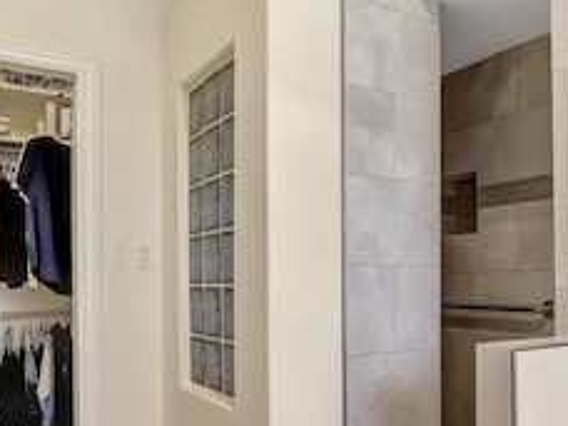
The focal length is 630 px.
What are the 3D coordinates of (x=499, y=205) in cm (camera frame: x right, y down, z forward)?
(99, -4, 279)

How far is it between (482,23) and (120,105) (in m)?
1.56

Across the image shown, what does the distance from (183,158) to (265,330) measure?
1.12m

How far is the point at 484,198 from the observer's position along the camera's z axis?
2886mm

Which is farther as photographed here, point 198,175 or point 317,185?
point 198,175

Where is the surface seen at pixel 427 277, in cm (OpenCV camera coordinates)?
(52, 23, 222)

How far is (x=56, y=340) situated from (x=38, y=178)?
3.85ft

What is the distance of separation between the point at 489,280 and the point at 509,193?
418 mm

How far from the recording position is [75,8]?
300 centimetres

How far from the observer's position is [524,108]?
2679mm

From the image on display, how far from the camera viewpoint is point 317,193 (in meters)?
2.09

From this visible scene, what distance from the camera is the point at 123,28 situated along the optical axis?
308 cm

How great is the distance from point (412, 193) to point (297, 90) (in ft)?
1.68

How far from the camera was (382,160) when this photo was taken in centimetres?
218

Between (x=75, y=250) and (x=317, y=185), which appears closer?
(x=317, y=185)

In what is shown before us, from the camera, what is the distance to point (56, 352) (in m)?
4.11

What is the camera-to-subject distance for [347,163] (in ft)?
7.01

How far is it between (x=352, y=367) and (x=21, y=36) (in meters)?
1.84

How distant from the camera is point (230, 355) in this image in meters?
2.37

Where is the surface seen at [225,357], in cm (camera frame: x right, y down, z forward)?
(-19, 54, 242)
